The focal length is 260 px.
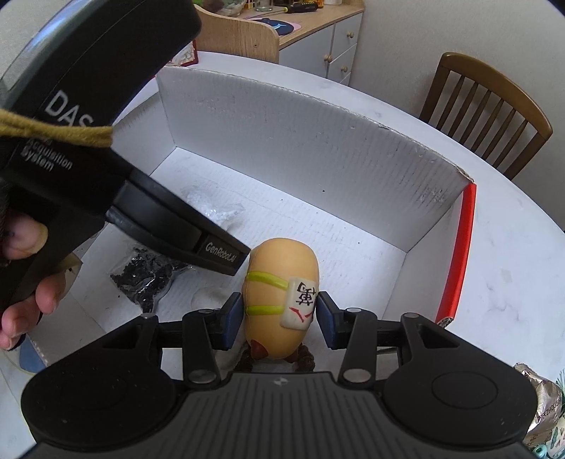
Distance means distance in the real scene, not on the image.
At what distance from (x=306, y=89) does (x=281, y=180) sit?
197 mm

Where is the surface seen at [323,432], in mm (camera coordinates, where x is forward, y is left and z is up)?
(39, -8, -37)

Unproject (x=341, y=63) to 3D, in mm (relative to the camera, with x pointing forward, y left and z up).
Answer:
(718, -203, 565)

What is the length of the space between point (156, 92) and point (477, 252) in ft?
1.21

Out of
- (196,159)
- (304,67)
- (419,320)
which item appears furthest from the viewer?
(304,67)

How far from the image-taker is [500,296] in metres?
0.20

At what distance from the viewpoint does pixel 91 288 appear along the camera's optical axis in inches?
7.85

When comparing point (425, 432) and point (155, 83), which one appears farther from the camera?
point (155, 83)

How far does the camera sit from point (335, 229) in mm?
234

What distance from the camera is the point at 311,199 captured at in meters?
0.24

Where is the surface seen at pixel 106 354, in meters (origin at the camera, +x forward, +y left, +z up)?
(0.057, 0.048, -0.033)

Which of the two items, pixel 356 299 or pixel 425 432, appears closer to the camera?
pixel 425 432

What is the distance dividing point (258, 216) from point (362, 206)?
9.2cm

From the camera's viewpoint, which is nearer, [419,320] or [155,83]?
[419,320]

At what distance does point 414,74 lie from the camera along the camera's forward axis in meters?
0.75

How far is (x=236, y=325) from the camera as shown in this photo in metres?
0.11

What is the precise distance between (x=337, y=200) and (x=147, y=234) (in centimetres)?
17.3

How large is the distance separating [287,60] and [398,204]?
0.41 metres

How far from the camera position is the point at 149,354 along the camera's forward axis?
64mm

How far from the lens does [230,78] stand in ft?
0.57

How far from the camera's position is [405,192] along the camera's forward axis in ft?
0.57

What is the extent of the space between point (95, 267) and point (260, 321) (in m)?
0.19

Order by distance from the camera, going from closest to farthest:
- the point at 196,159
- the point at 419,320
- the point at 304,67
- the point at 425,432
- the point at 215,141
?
the point at 425,432 < the point at 419,320 < the point at 215,141 < the point at 196,159 < the point at 304,67
